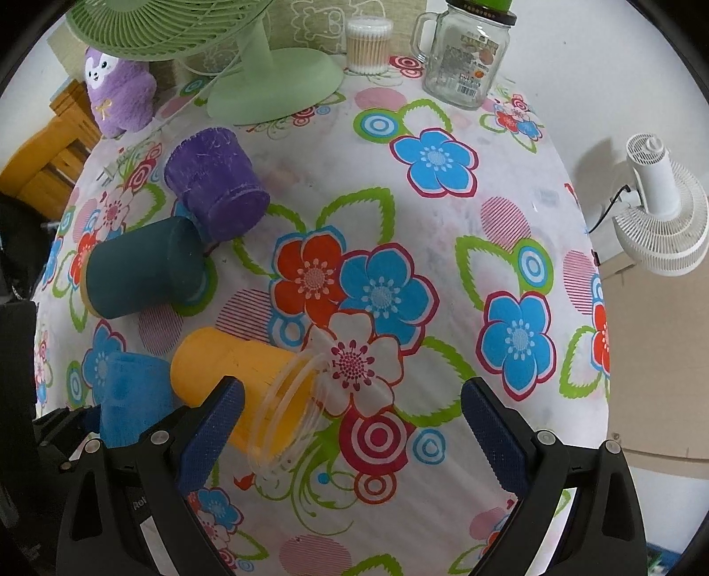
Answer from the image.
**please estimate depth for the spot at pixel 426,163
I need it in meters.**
about 0.22 meters

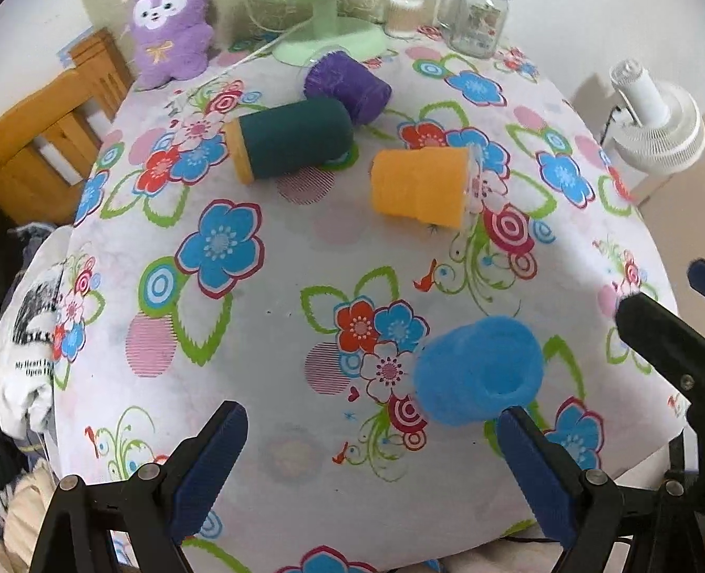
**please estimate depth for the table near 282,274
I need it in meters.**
about 0.25 meters

